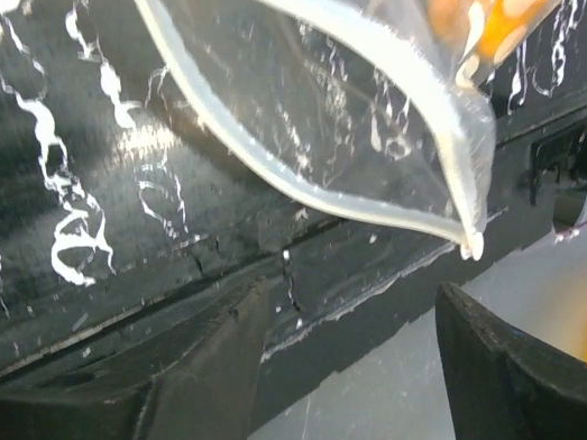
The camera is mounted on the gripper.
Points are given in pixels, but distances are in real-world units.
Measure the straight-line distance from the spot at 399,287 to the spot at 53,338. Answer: 24.7 cm.
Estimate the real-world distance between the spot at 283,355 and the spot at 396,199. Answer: 14.3 cm.
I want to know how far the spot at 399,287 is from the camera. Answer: 39.1 cm.
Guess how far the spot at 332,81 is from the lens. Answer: 30.5 cm.
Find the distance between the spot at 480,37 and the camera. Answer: 28.9 cm.
